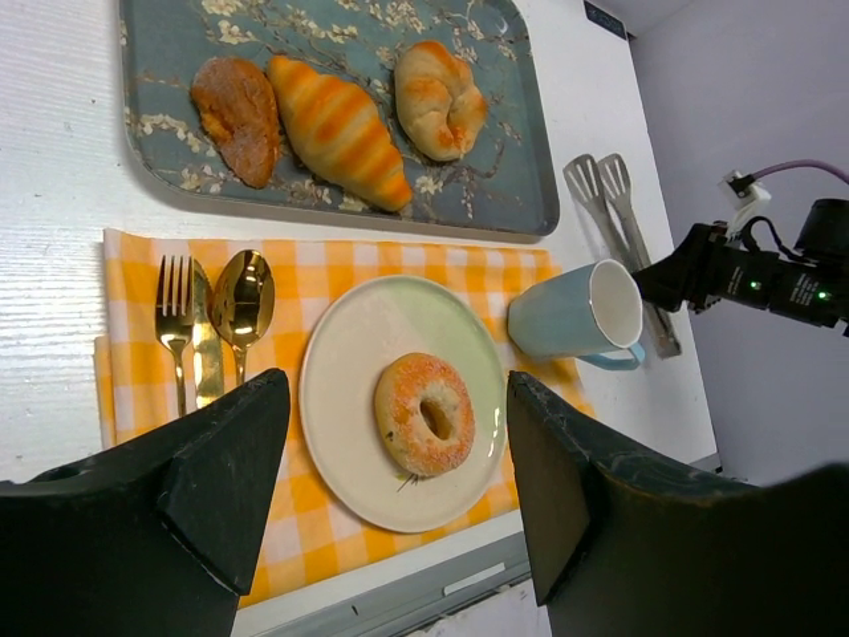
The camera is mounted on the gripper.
Moving straight along its axis, the tool tip reaches the level of the croissant located at 337,133 after 28.2 centimetres.
The lateral offset of the white plate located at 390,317 from the gripper fingertips is 1.6 centimetres to the left.
The gripper's remaining advance to be level with the white plate is 20.2 centimetres.
The along-axis distance from the fingertips to the bread located at 441,100 works out to 38.0 centimetres.
Measured left/right from the fingertips, the croissant located at 337,133 sits 5.6 centimetres to the left.
